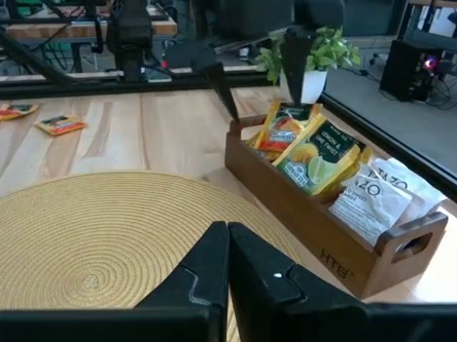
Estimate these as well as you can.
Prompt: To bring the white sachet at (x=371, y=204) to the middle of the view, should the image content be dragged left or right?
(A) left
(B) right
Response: A

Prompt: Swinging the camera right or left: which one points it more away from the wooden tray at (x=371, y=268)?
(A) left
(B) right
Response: A

